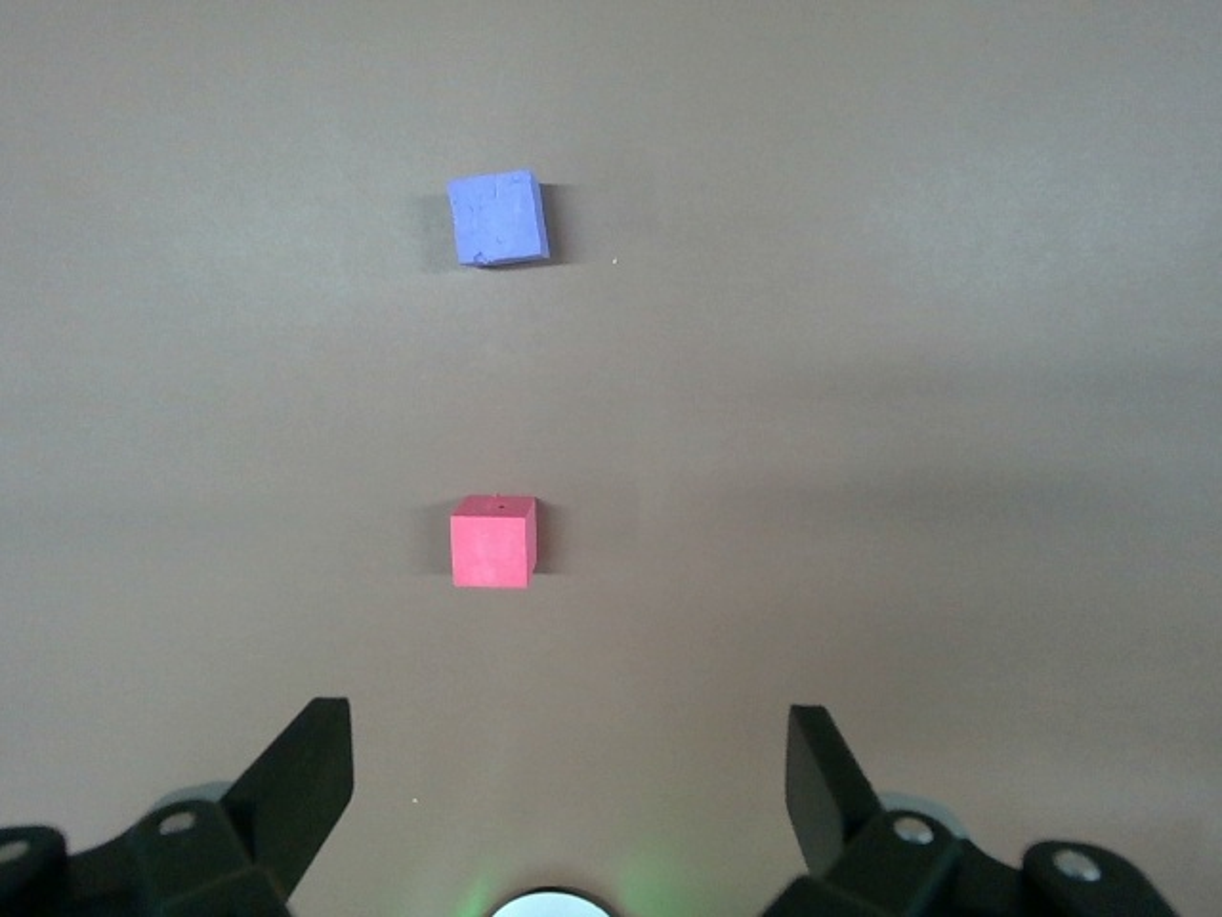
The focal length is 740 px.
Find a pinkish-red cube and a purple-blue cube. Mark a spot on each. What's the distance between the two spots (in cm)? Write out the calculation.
Pinkish-red cube: pixel (489, 526), depth: about 57.8 cm
Purple-blue cube: pixel (499, 209), depth: about 52.8 cm
Gap in the image plane: about 23.1 cm
Depth gap = 57.8 - 52.8 = 5.0 cm
Straight-line distance = sqrt(gap in the image plane^2 + depth gap^2) = sqrt(23.1^2 + 5.0^2) = 23.6 cm
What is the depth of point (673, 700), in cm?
67.3
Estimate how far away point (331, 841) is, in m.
0.715
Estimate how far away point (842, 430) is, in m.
0.615
